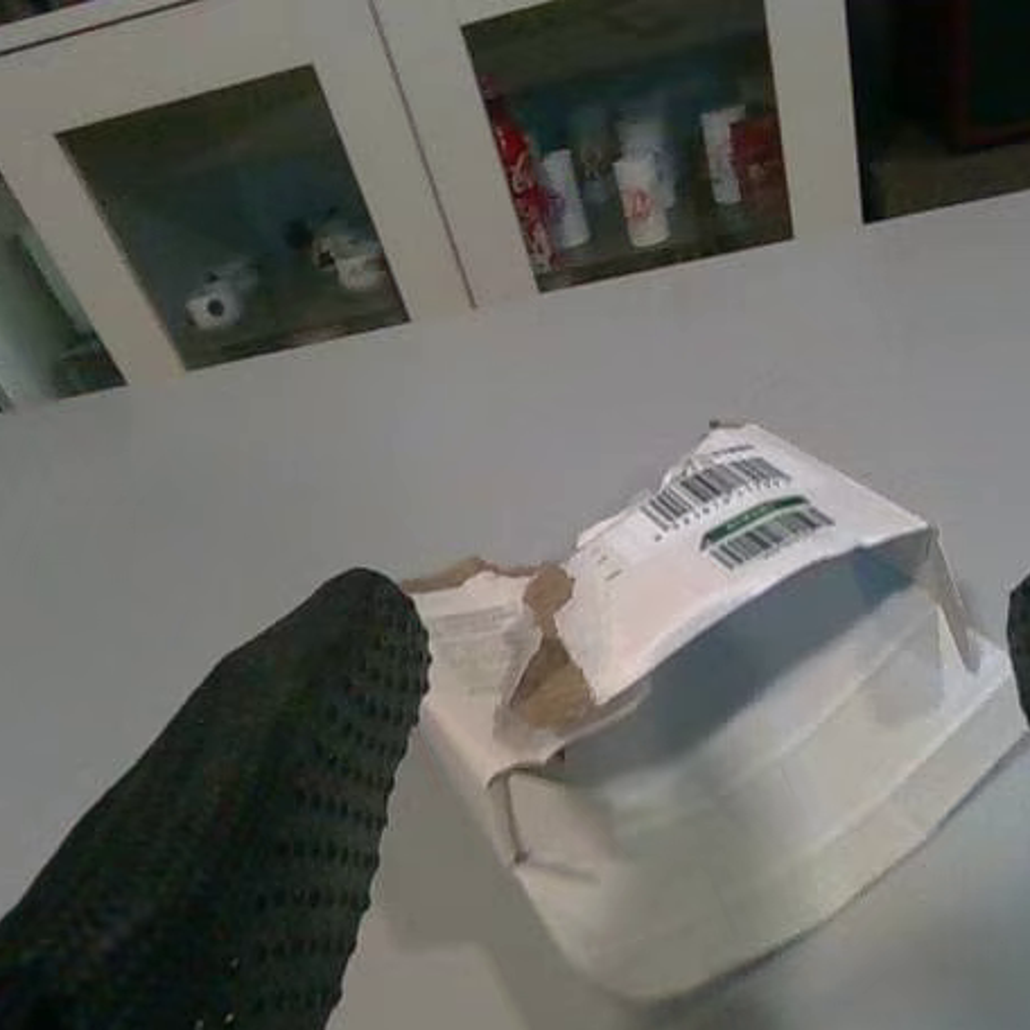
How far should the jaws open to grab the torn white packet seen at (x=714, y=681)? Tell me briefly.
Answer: The real-world width of the torn white packet seen at (x=714, y=681) is close to 10.3 centimeters.
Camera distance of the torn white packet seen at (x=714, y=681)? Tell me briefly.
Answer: The range from the camera to the torn white packet seen at (x=714, y=681) is 17.4 centimeters.
